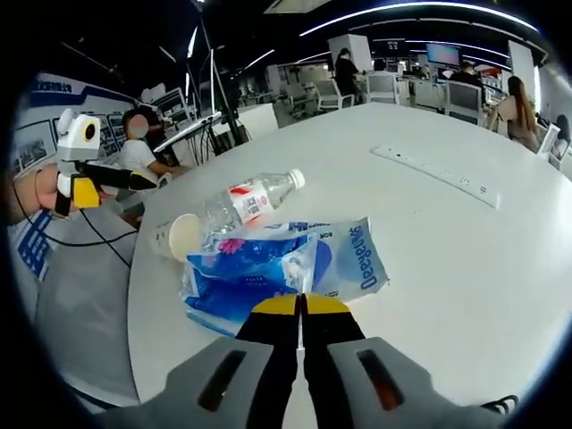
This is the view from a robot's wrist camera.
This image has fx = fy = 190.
Prompt: Say which is more distant from the camera: the blue plastic refill pouch near <281, 268> or point <189, 206>.
Response: Point <189, 206>

Prompt: depth of point <280, 100>
Round it.
Response: 477 cm

Prompt: I'd like to know the distance between the blue plastic refill pouch near <281, 268> and point <225, 195>. Round it.
Response: 18 cm

Prompt: Measure the straight-line distance from point <189, 206> to point <337, 61>. Round it.
Response: 351 cm

Prompt: Guess how far point <388, 110> is from the lens. Round it.
Response: 71 cm

Prompt: What distance separates point <390, 68> from the camera? Round it.
Response: 236 cm

Prompt: What's the camera's distance to point <324, 257>? Round it.
Response: 20 cm

